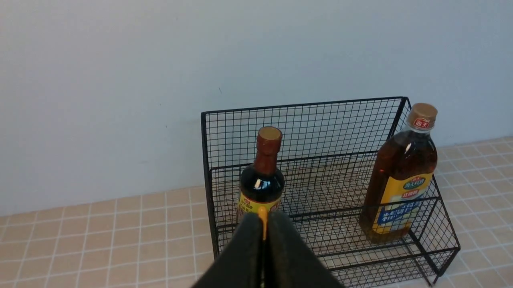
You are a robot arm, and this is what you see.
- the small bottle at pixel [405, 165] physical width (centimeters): 8.6
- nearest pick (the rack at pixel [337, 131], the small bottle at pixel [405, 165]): small bottle
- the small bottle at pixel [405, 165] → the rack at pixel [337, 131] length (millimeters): 252
